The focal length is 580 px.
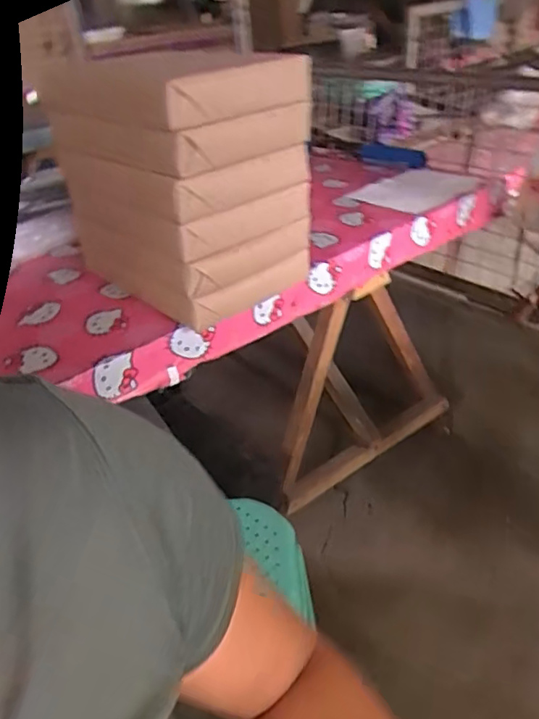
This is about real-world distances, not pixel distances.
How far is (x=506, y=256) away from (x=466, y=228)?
246mm

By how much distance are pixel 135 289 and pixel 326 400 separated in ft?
2.71

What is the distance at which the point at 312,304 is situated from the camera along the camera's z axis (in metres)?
1.17

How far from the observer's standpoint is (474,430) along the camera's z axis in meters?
1.87

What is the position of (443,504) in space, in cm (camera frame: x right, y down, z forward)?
(51.1, 42.4, 169.1)

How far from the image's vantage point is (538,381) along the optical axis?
1.59 meters

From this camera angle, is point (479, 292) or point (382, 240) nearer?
point (382, 240)

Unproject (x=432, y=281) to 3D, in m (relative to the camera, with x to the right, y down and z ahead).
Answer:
(0.519, -0.248, 1.840)

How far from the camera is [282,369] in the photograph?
6.124 feet

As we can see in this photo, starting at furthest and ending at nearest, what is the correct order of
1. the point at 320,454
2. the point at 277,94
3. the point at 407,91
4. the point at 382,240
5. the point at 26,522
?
the point at 407,91, the point at 320,454, the point at 382,240, the point at 277,94, the point at 26,522

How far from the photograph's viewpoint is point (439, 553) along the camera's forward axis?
160.8 cm

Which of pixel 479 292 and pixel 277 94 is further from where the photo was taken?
pixel 479 292

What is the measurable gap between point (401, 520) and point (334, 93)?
60.47 inches

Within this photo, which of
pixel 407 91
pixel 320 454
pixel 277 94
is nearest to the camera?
pixel 277 94

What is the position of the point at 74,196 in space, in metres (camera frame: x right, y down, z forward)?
(-0.358, -0.300, 1.063)

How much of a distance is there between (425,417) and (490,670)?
2.104 feet

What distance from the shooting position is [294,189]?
0.98 metres

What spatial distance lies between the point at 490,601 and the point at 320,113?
1.71m

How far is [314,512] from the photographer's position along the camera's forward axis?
171.4 cm

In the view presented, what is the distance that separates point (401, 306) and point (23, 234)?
1.16m

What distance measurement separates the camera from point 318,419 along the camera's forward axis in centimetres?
174.0

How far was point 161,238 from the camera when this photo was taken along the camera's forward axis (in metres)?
0.89

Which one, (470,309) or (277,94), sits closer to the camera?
(277,94)
